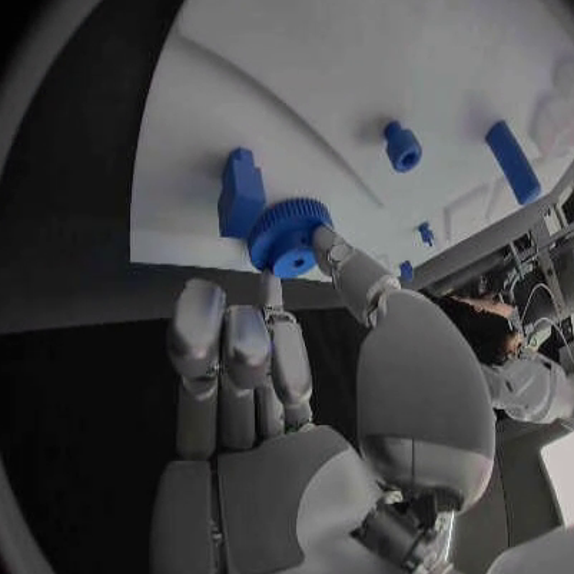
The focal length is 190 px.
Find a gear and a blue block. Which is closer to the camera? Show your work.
Gear: at (285, 238), depth ≈ 11.5 cm
Blue block: at (239, 189), depth ≈ 5.9 cm
Compare the depths: 5.9 < 11.5
Answer: blue block
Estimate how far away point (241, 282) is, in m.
0.192
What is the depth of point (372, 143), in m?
0.068
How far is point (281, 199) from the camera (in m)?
0.105
